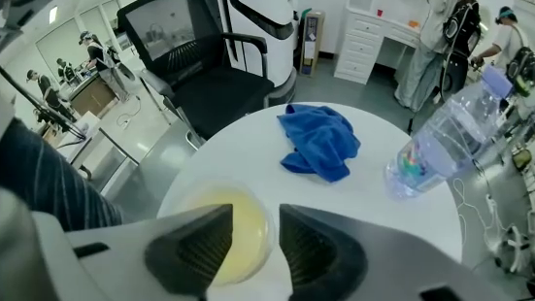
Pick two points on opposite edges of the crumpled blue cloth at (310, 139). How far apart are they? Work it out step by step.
Actual span: about 11.4 cm
Opposite edges: (284, 132), (357, 152)
Apparent span = sqrt((357 - 284)^2 + (152 - 132)^2) = 76 px
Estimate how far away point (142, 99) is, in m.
2.04
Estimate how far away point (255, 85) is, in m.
0.75
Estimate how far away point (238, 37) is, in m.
0.73
